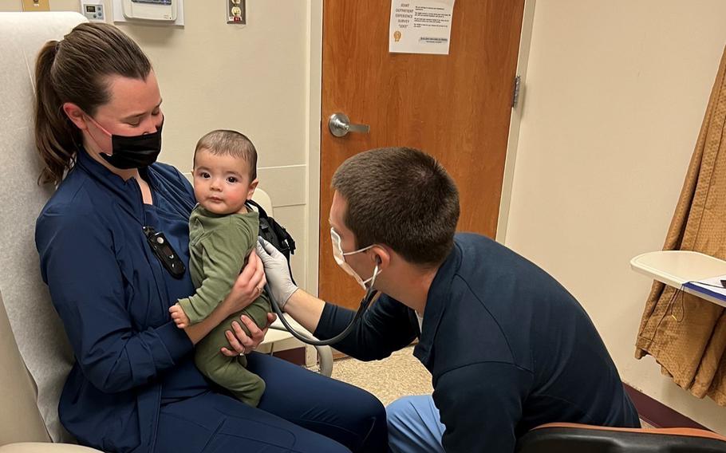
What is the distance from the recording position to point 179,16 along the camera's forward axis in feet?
6.15

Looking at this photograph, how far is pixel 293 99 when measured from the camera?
7.15 ft

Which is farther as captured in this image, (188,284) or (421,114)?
(421,114)

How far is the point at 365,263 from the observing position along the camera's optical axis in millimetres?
1170

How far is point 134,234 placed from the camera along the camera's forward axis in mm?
1169

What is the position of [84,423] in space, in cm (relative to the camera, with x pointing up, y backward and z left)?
(-40, -116, 56)

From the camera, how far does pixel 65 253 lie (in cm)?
106

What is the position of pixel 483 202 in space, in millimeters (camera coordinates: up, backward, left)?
(118, -2775, -586)

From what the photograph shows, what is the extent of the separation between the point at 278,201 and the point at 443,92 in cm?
86

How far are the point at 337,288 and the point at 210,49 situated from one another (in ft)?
3.69

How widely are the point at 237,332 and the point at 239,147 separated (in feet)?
1.38

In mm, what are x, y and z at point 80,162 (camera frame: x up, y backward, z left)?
(130, -1162, 572)

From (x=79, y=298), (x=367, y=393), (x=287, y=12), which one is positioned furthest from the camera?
(x=287, y=12)

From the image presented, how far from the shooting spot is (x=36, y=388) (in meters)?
1.17

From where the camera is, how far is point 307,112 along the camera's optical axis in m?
2.21

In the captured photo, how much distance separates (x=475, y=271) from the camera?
1119mm

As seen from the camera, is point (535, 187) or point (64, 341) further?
point (535, 187)

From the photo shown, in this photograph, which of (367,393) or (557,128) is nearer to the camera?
(367,393)

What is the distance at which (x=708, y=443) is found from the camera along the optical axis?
993 mm

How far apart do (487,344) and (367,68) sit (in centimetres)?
152

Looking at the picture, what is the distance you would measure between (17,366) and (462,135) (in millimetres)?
1962

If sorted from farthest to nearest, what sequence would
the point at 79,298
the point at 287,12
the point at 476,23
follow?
the point at 476,23 > the point at 287,12 > the point at 79,298

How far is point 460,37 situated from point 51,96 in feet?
5.73
